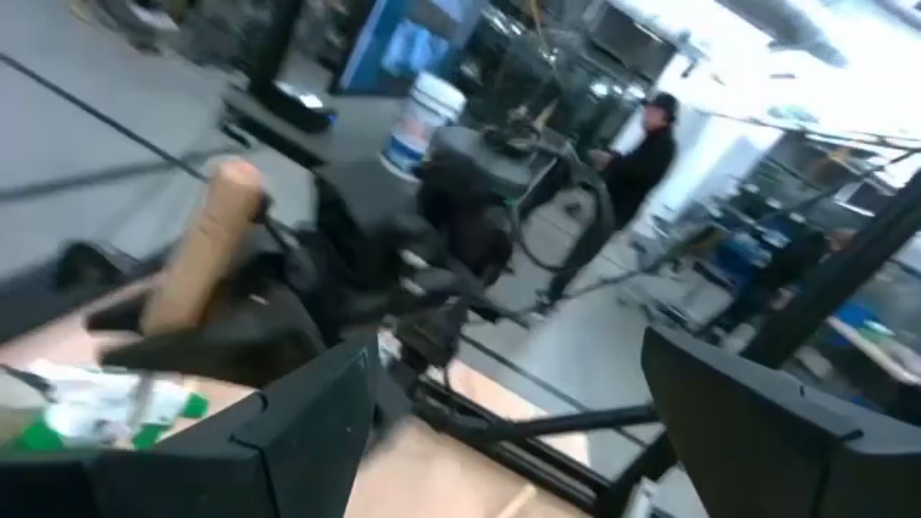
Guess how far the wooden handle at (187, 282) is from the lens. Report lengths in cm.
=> 20.7
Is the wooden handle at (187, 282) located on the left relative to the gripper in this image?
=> yep
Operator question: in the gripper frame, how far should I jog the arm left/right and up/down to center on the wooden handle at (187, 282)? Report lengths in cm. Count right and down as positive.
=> (-13.4, 2.3)
